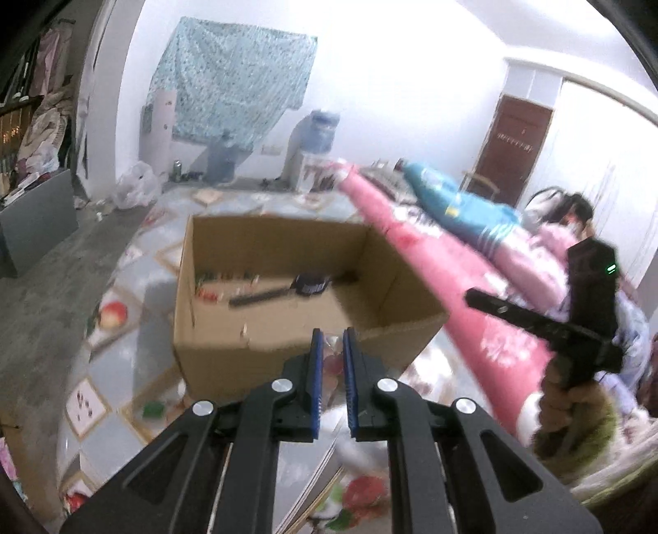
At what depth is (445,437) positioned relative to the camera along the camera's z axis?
0.063 metres

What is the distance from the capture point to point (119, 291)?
289mm

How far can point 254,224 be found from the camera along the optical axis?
0.352 meters

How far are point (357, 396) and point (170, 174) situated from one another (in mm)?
2308

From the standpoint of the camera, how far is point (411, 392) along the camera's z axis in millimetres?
73

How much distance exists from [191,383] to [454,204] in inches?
36.18

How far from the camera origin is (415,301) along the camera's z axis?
0.340 metres

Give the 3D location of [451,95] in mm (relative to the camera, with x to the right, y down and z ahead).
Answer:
(1313, -1968, 1967)

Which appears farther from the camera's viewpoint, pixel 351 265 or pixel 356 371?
pixel 351 265

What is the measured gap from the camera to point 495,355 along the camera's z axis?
0.366m

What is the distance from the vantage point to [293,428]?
6.6 cm

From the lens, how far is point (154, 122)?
4.333 feet

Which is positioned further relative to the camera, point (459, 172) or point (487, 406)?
point (459, 172)

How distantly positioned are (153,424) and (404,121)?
2709mm

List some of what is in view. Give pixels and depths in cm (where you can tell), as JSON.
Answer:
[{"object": "open cardboard box", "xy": [285, 353]}, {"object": "beads", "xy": [330, 364], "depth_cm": 11.6}, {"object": "fruit-print cover", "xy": [89, 405]}]

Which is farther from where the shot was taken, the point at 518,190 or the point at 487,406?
the point at 518,190

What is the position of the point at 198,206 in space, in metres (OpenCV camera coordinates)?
(-0.326, -0.175, 0.547)

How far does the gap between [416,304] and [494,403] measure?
0.230 m
